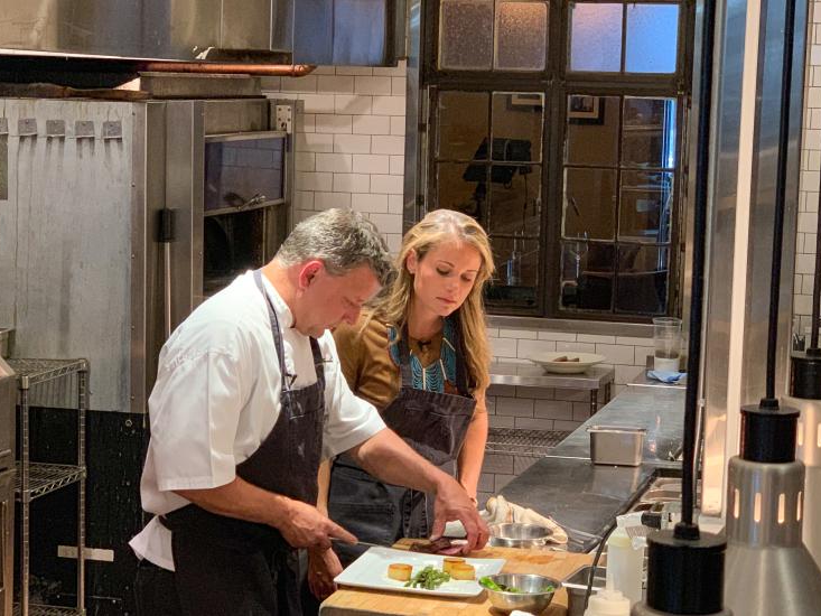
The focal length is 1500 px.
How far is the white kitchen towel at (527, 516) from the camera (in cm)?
376.4
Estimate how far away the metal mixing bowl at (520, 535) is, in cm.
367.6
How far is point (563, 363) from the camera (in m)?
6.926
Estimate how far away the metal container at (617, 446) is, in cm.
467.6
